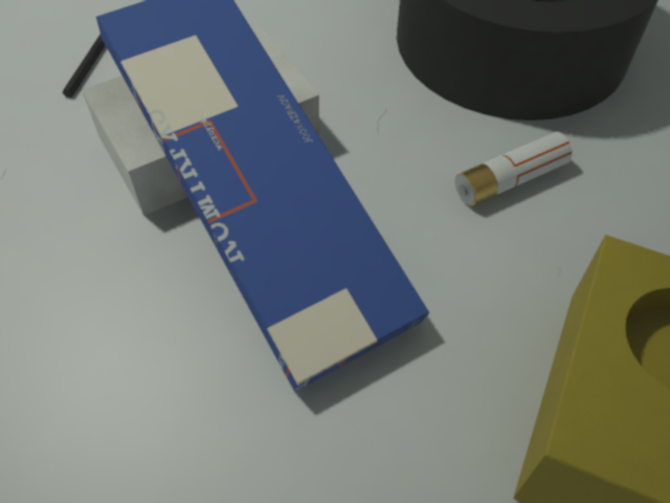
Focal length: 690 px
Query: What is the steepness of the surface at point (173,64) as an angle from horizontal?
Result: approx. 15 degrees
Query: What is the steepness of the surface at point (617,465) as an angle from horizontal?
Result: approx. 0 degrees
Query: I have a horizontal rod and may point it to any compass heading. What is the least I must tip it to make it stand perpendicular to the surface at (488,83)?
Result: approx. 0 degrees
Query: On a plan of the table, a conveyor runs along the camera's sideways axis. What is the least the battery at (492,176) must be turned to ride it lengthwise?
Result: approx. 29 degrees
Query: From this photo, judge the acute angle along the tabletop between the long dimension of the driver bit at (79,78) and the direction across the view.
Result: approx. 78 degrees
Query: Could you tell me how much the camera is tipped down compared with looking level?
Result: approx. 54 degrees
